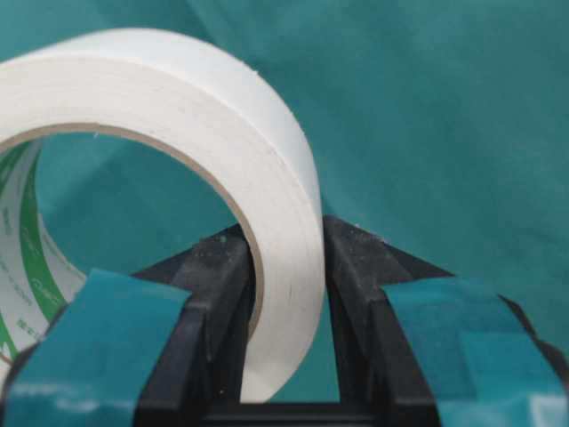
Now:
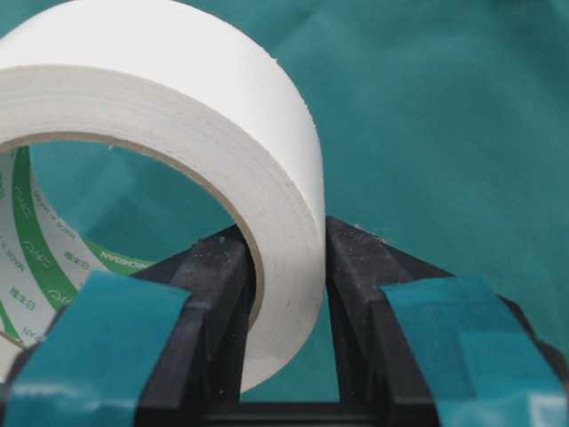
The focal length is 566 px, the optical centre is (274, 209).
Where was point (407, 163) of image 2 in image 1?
[467, 113]
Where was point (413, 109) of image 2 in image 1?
[480, 56]
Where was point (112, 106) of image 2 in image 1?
moved
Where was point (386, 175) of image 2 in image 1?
[442, 124]
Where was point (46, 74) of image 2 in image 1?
moved
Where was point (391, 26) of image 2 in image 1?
out of view
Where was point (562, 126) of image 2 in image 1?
out of view
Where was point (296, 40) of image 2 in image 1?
out of view
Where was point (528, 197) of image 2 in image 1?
out of view
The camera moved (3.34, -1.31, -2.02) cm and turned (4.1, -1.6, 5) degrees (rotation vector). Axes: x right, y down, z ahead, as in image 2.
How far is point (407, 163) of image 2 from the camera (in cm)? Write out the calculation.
Match in image 1: (467, 113)
Lens distortion: small
With the camera's turn undone = (467, 113) rotated by (-4.1, 1.6, -5) degrees = (475, 136)
Parallax in x = 475 - 407 = 68 px
Pixels from centre = 475 - 274 = 201 px
Depth = (focal length × move right - pixels from centre × move ahead) / parallax = (566 × 3.34 - 201 × (-2.02)) / 68 = (1890.44 - (-406.02)) / 68 = 2296.46 / 68 = 33.8 cm
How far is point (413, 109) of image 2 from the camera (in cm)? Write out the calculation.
Match in image 1: (480, 56)
Lens distortion: small
With the camera's turn undone = (480, 56) rotated by (-4.1, 1.6, -5) degrees = (482, 80)
Parallax in x = 482 - 413 = 69 px
Pixels from centre = 482 - 274 = 208 px
Depth = (focal length × move right - pixels from centre × move ahead) / parallax = (566 × 3.34 - 208 × (-2.02)) / 69 = (1890.44 - (-420.16)) / 69 = 2310.6 / 69 = 33.5 cm
